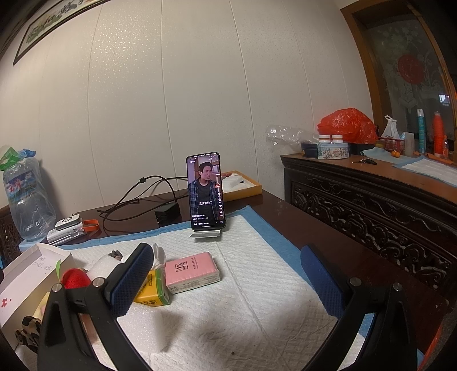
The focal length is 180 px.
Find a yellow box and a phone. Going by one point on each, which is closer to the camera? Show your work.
Yellow box: at (153, 294), depth ≈ 17.8 cm
Phone: at (203, 168), depth ≈ 36.7 cm
Comparison: 17.8 < 36.7
Closer: yellow box
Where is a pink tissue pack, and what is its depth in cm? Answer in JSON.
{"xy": [196, 271], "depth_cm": 21.4}
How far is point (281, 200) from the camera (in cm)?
47.9
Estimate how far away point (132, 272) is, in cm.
7.6
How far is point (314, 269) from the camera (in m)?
0.083
